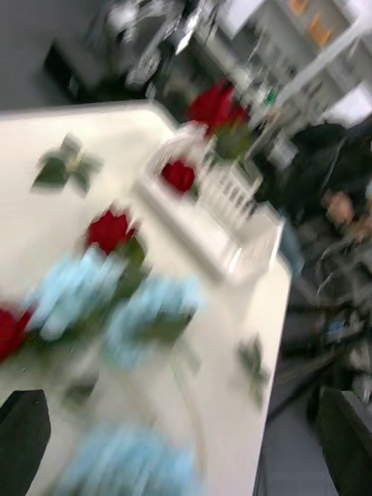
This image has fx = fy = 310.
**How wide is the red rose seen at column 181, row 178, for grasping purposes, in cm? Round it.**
8 cm.

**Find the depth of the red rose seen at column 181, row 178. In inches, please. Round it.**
29 in.

